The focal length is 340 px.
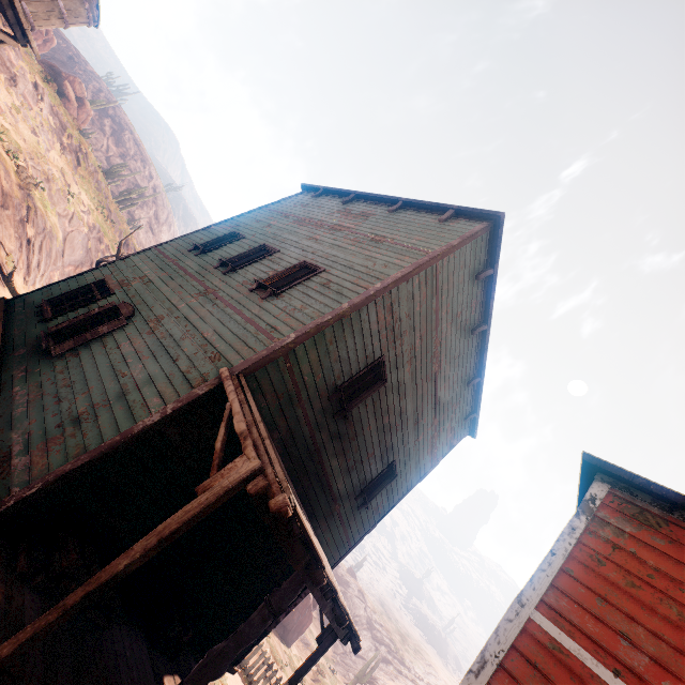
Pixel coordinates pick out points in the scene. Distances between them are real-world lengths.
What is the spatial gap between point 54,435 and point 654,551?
7646 millimetres

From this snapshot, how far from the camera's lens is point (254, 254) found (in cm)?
938

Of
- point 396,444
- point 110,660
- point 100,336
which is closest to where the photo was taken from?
point 110,660

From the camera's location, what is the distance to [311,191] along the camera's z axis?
1335 centimetres

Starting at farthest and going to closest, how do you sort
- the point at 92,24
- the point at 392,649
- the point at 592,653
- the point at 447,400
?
the point at 392,649 → the point at 92,24 → the point at 447,400 → the point at 592,653

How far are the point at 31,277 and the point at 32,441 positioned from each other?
18.3 m

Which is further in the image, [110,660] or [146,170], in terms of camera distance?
[146,170]

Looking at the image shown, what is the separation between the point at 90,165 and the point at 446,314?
115 feet

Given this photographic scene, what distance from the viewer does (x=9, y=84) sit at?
2206 centimetres

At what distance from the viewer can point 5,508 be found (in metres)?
3.97

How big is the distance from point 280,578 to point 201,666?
12.9ft

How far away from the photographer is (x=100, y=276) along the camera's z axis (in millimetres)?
9641

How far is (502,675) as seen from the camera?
10.7 ft

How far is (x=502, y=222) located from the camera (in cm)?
808

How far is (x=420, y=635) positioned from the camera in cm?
6962

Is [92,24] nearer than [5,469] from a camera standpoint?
No

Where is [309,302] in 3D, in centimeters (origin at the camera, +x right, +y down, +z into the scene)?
(-63, -78, 664)

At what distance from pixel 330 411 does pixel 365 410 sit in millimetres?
1165

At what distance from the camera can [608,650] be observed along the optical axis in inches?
126

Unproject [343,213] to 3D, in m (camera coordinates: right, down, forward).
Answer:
(0.02, -4.00, 10.62)

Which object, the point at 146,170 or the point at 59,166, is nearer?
the point at 59,166

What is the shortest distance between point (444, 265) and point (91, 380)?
7198 mm

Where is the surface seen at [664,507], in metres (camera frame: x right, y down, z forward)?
(3.81, 1.96, 4.06)
